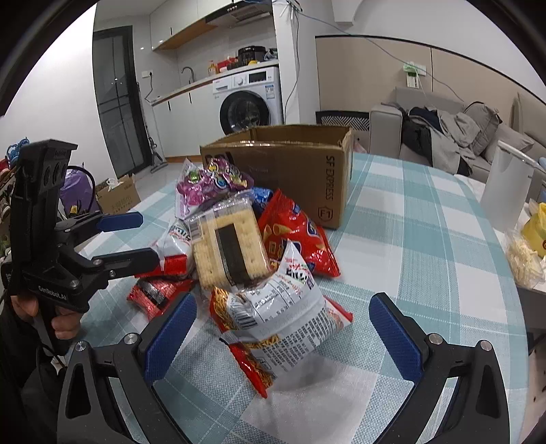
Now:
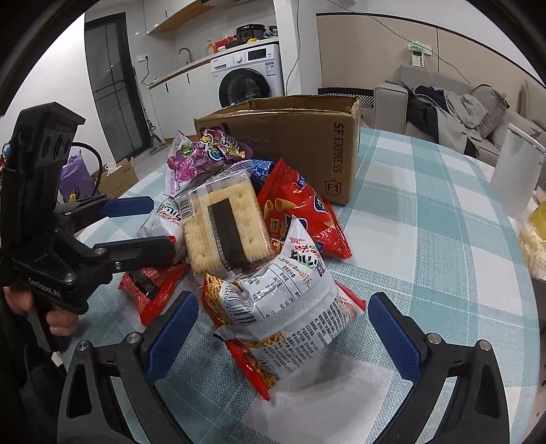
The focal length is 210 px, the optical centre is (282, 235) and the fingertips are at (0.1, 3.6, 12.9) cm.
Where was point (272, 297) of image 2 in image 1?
[270, 305]
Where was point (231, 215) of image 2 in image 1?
[236, 238]
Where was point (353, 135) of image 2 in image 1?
[343, 167]
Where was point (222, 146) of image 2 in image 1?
[227, 175]
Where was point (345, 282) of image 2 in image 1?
[334, 298]
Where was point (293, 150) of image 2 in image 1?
[289, 179]
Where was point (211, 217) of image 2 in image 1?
[218, 239]
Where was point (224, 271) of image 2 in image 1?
[229, 285]
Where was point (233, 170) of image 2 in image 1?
[237, 198]
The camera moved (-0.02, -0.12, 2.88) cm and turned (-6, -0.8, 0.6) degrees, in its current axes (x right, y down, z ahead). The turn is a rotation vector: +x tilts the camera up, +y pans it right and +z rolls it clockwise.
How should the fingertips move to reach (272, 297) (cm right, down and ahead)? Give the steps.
Match in image 1: (270, 305)
Lens distortion: too large to triangulate
Estimated depth ≈ 10.9 cm
Right of the camera = (x - centre x) × depth / focal length = (272 - 282) × 10.9 / 210 = -0.5 cm
Down from the camera = (y - centre y) × depth / focal length = (297 - 235) × 10.9 / 210 = 3.2 cm
Offset = (right, down, depth) - fingertips = (-0.5, 3.2, 10.9) - (0.1, 3.6, 12.9) = (-0.6, -0.4, -2.0) cm
Between the fingers? yes
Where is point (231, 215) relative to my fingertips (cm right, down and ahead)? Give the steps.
Match in image 1: (236, 238)
Lens distortion: small
Without the rotation = (236, 238) rotated by (6, 0.8, -0.6) degrees = (239, 216)
Shift in x = 239 - 231 = 8 px, too small to triangulate
Estimated depth ≈ 17.6 cm
Right of the camera = (x - centre x) × depth / focal length = (231 - 282) × 17.6 / 210 = -4.3 cm
Down from the camera = (y - centre y) × depth / focal length = (215 - 235) × 17.6 / 210 = -1.7 cm
Offset = (right, down, depth) - fingertips = (-4.3, -1.7, 17.6) - (0.1, 3.6, 12.9) = (-4.4, -5.3, 4.7) cm
Between the fingers? no
